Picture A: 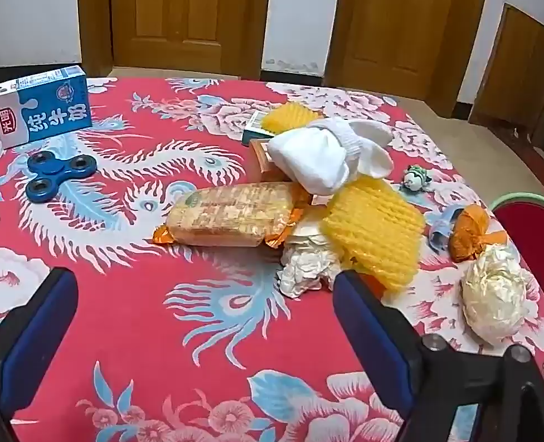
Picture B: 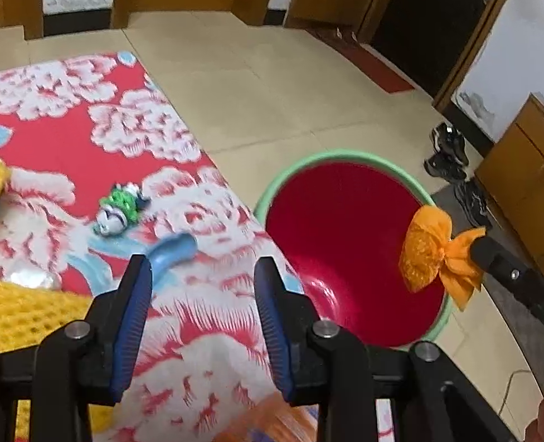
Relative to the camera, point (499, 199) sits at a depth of 58.3 in.
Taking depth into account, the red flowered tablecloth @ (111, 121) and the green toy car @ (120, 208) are 4.7 in apart.
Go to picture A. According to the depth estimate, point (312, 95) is 18.6 in from the camera.
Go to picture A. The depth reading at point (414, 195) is 13.0 in.
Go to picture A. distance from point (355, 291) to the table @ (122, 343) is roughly 5.5 in
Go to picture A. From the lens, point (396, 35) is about 72.4 in away.
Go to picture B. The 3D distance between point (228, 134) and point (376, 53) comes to 74.2 in.
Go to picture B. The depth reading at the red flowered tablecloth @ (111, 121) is 11.2 in.
